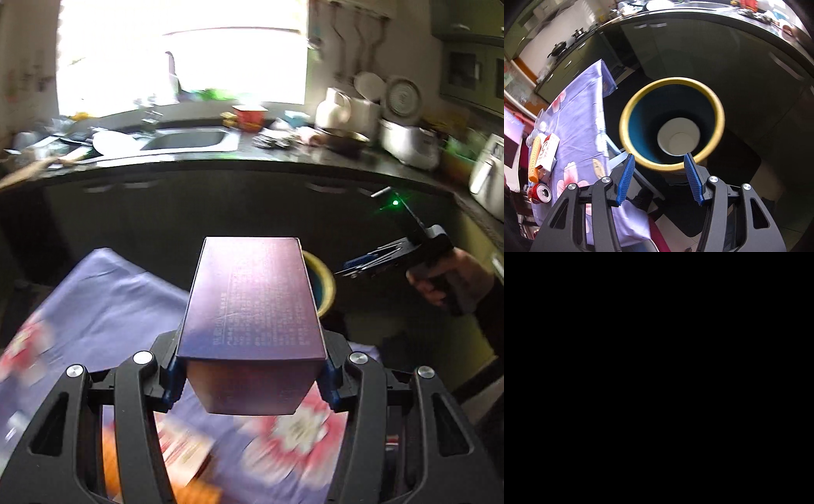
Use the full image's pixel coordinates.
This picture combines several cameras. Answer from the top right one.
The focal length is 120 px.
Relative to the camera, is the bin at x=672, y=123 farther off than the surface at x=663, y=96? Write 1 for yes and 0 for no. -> 1
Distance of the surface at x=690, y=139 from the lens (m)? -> It's about 0.39 m away.
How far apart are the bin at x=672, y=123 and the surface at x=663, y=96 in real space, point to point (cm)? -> They're about 11 cm apart.
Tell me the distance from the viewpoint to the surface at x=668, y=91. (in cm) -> Looks like 32 cm.
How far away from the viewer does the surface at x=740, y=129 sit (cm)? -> Looks like 65 cm.
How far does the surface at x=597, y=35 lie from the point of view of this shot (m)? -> It's 1.19 m away.
